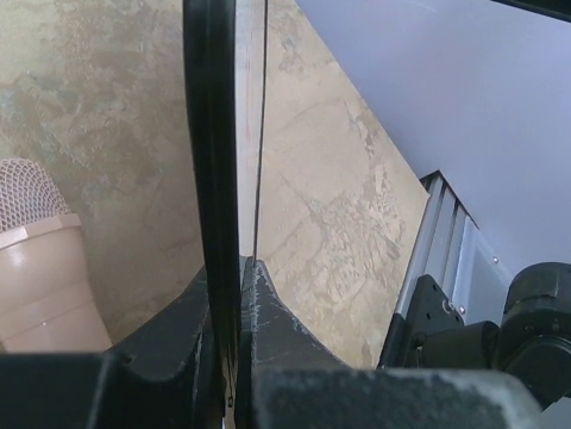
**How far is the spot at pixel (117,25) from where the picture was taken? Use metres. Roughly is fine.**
Close to 0.29m.

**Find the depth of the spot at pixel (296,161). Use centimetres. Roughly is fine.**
Looks like 39cm.

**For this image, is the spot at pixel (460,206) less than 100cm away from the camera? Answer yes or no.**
yes

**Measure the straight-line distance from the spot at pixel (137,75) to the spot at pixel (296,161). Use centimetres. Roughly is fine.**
Approximately 15cm.

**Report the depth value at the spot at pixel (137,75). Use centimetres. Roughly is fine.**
I'd say 29cm.

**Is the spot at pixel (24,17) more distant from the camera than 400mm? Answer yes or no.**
no

